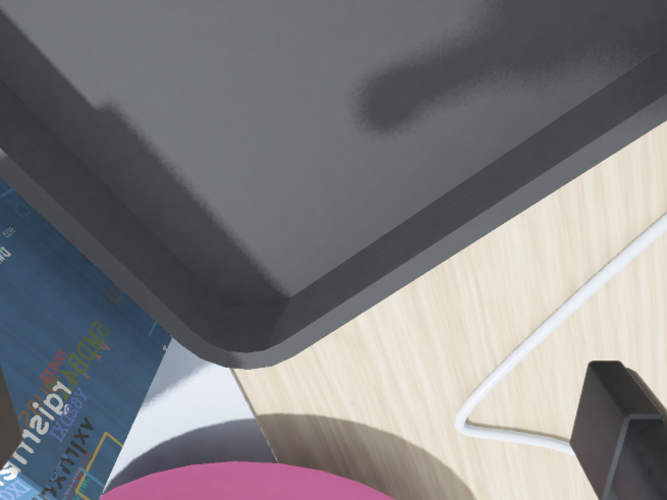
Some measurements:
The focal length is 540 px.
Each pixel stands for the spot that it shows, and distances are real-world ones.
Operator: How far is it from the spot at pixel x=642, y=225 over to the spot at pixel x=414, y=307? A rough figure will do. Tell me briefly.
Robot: roughly 0.10 metres
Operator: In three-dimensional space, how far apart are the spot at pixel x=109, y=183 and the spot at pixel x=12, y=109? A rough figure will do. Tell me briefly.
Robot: Close to 0.04 metres.
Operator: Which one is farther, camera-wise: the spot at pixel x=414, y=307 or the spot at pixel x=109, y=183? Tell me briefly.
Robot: Probably the spot at pixel x=414, y=307.
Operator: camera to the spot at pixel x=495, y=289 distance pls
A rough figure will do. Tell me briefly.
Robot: Roughly 0.23 metres from the viewpoint.
